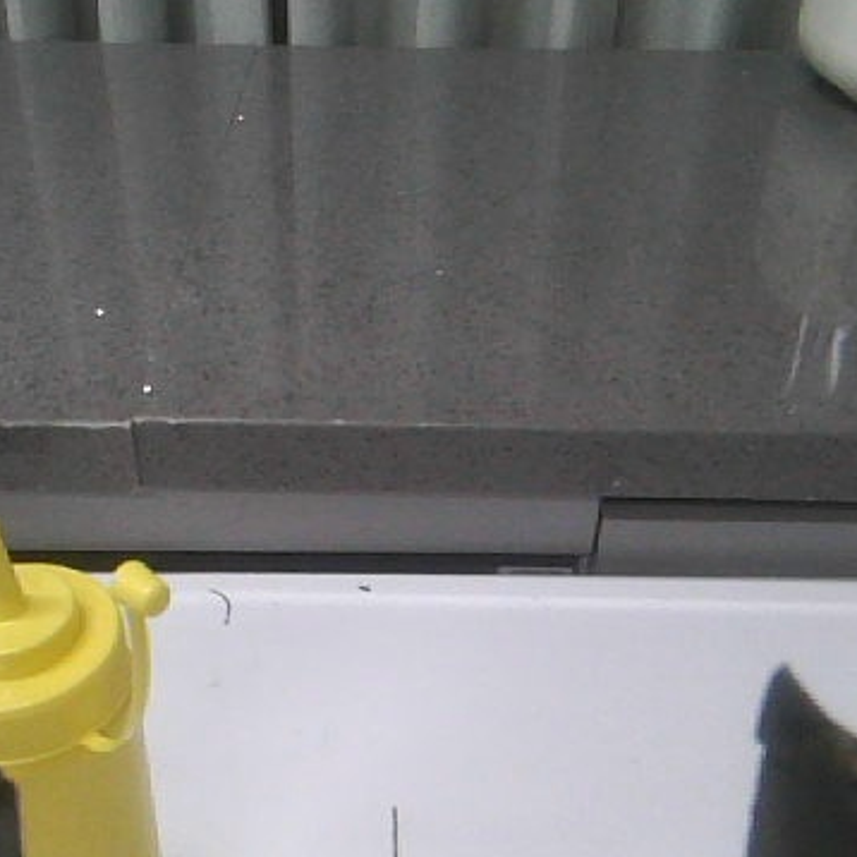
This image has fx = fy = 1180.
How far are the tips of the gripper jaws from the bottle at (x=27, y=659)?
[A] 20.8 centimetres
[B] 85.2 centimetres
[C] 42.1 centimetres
[A]

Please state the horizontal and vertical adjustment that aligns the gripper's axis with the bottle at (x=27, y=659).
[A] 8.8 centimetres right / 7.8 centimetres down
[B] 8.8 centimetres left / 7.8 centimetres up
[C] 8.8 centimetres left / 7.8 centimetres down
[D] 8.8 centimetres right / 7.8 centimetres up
[C]

